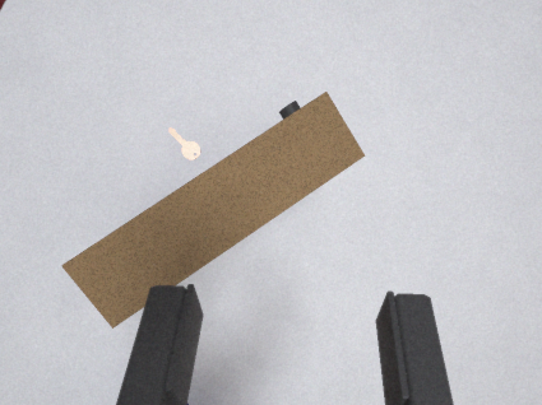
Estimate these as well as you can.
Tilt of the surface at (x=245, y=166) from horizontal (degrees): 0
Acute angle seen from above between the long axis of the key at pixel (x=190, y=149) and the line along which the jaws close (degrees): 54
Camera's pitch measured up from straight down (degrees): 7
